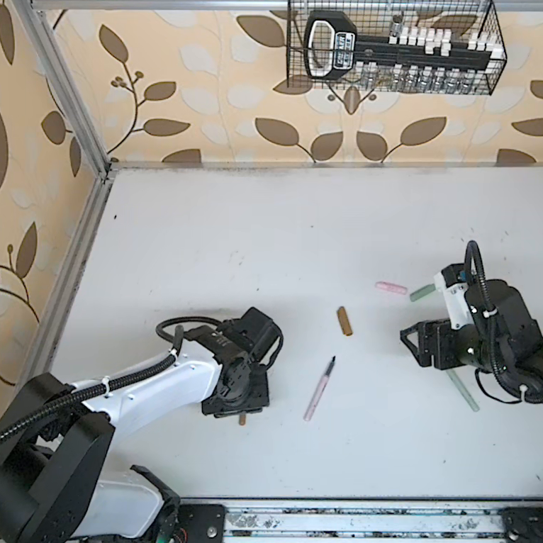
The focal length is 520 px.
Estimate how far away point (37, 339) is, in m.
1.00
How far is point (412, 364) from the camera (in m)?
0.91
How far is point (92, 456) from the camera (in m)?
0.43
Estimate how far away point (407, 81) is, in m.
0.90
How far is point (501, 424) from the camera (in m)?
0.85
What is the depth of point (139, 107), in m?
1.14
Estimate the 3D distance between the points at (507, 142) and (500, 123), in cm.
6.2
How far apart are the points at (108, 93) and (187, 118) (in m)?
0.17
